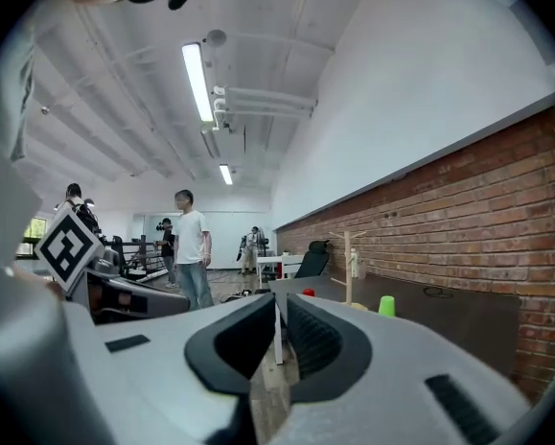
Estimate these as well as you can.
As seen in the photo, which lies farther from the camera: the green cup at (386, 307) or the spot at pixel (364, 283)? The spot at pixel (364, 283).
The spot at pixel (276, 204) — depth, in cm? About 443.0 cm.
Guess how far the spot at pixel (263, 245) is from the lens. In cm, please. About 376.6 cm.
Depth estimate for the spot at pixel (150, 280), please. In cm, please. About 301.6 cm.
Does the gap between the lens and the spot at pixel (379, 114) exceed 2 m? No.
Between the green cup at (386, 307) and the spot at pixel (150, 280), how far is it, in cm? About 477.2 cm.
